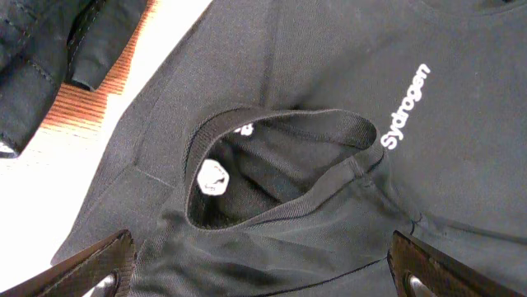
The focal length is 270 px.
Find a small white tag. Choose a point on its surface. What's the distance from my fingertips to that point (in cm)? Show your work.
Where the fingertips would meet: at (261, 243), depth ≈ 9.5 cm
Small white tag: at (212, 176), depth ≈ 13.4 cm
Ahead = object depth - fingertip depth = 13.4 - 9.5 = 3.9 cm
Right of the fingertips ≈ -2.5 cm
Down from the fingertips ≈ -2.0 cm
Total distance = sqrt(ahead^2 + right^2 + down^2) = sqrt(3.9^2 + (-2.5)^2 + (-2.0)^2) = 5.0 cm
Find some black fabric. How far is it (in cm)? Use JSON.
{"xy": [61, 45], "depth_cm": 12.8}
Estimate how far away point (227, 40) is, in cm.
15.6
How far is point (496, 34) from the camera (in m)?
0.196
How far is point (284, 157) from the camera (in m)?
0.153
